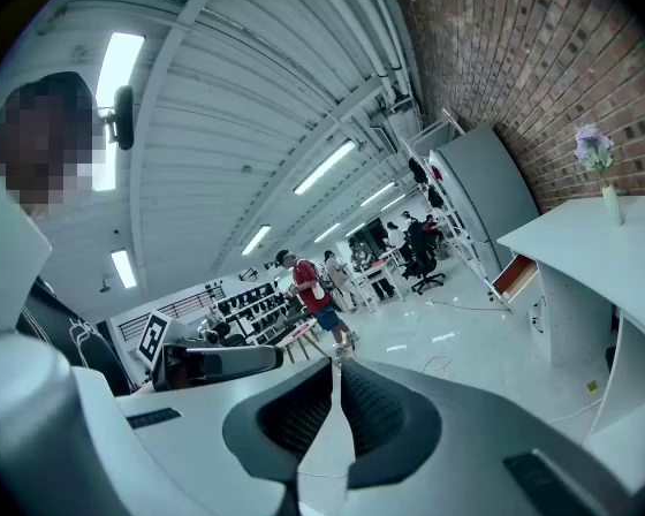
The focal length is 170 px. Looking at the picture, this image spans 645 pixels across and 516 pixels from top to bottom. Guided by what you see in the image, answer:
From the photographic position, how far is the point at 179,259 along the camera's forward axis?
3.12 meters

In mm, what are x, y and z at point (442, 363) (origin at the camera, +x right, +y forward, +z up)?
(977, 1082, -853)

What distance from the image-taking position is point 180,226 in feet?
8.06

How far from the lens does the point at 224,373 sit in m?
0.14

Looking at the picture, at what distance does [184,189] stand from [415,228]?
352.5 cm

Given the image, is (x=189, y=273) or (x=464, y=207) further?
(x=189, y=273)

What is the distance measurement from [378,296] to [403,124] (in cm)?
341.2

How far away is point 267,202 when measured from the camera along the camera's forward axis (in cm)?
302.7

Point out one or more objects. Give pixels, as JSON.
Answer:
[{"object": "drawer", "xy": [518, 278]}]

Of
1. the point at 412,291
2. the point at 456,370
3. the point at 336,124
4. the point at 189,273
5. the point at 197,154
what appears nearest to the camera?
the point at 456,370

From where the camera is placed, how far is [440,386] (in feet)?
0.18

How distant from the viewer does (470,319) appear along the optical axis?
1.34 m

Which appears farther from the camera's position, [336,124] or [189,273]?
[189,273]

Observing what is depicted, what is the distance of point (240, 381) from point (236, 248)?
4362mm

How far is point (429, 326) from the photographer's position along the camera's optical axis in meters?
1.72

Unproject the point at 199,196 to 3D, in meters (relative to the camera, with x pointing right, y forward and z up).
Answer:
(-1.803, 2.240, 0.923)

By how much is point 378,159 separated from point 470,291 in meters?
3.30

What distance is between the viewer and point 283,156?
97.97 inches
